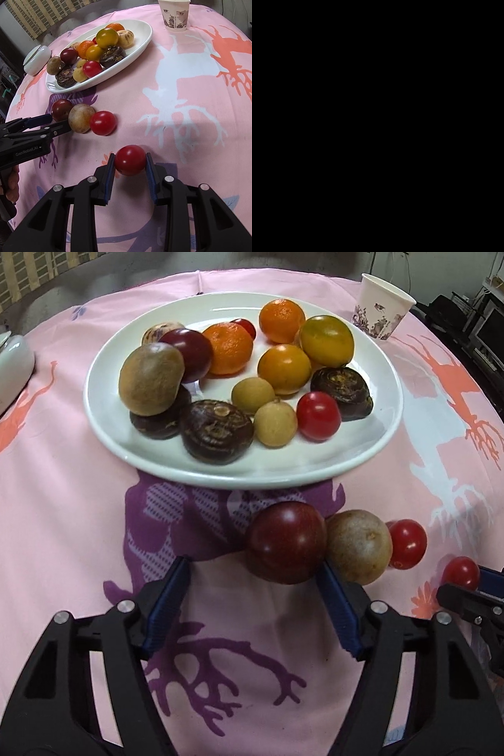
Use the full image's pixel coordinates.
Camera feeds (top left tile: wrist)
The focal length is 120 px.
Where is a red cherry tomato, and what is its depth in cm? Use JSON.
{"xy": [103, 123], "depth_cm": 13.5}
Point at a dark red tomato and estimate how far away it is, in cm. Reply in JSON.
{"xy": [61, 109], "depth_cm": 15.2}
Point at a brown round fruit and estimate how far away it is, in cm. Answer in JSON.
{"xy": [81, 118], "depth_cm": 14.2}
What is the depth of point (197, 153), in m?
0.112
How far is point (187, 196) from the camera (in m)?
0.062
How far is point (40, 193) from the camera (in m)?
0.152
